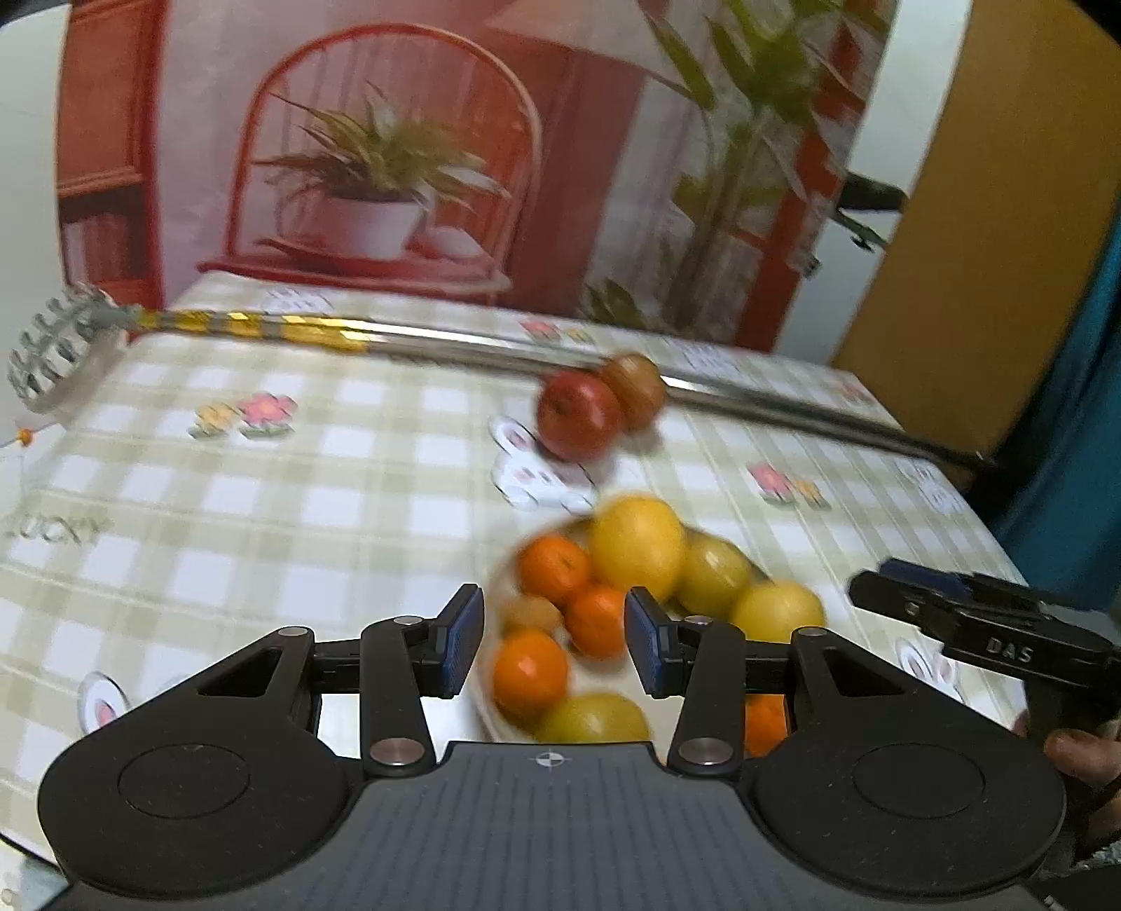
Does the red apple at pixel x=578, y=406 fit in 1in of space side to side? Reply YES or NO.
NO
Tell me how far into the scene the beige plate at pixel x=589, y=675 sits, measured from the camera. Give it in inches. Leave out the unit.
9.7
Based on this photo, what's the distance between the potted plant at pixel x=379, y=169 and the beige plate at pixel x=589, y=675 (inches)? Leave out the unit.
25.4
